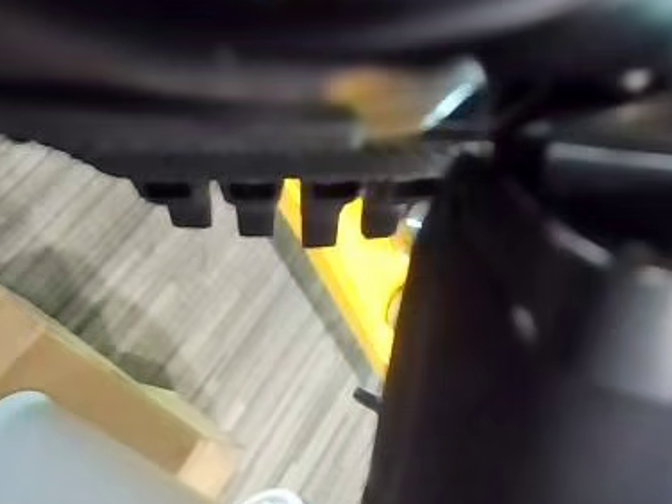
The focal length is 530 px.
Give the depth of the surface at [149, 236] relative to the camera.
about 87.4 centimeters
Where along the depth axis is the surface at [579, 340], counting from the camera?
about 4.4 centimeters
Can you tell if the surface at [8, 258] is closer to the camera than the surface at [429, 174]? Yes or no?
no
How far back from the lens is the surface at [251, 9]?
about 4.7 centimeters
depth of the surface at [108, 145]
about 6.2 centimeters
Give me the depth of the surface at [428, 149].
about 6.4 centimeters
